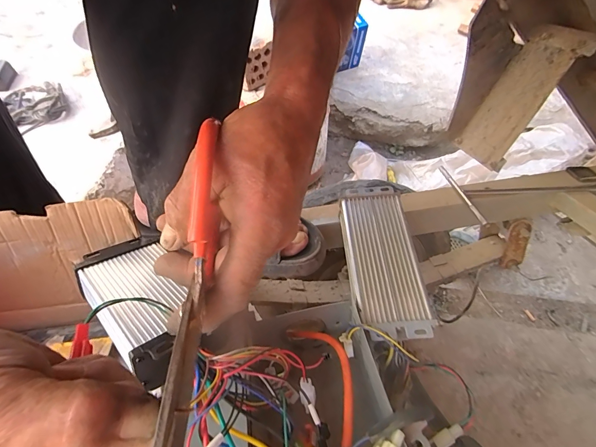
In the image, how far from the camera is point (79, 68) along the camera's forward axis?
1250 mm

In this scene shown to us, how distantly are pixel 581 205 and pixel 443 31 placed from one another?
1.240 meters

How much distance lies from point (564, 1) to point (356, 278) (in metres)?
0.530

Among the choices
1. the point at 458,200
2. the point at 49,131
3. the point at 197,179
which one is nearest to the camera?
the point at 197,179

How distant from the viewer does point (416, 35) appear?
1.412 metres

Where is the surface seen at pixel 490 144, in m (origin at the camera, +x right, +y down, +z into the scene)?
(0.334, -0.137, 0.591)

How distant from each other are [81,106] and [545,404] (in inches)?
63.38

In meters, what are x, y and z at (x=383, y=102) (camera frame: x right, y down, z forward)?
(0.308, -0.442, 1.227)

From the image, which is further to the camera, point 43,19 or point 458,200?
point 43,19

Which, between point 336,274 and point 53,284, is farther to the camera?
point 336,274

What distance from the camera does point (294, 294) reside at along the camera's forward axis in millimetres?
600

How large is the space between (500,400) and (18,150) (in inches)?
43.17

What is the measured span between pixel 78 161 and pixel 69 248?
2.981 feet

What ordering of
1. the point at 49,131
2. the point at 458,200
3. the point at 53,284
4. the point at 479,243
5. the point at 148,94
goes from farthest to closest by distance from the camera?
the point at 49,131, the point at 479,243, the point at 458,200, the point at 53,284, the point at 148,94

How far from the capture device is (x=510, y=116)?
22.20 inches

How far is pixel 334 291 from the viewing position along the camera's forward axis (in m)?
0.619

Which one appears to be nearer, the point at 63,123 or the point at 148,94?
the point at 148,94

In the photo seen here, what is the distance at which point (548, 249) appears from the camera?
1.117 metres

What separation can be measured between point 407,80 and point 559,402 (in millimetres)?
1079

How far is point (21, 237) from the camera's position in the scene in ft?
1.249

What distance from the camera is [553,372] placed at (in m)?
0.887

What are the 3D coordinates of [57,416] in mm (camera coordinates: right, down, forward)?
(-81, 65, 114)

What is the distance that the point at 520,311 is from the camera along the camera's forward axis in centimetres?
99.5
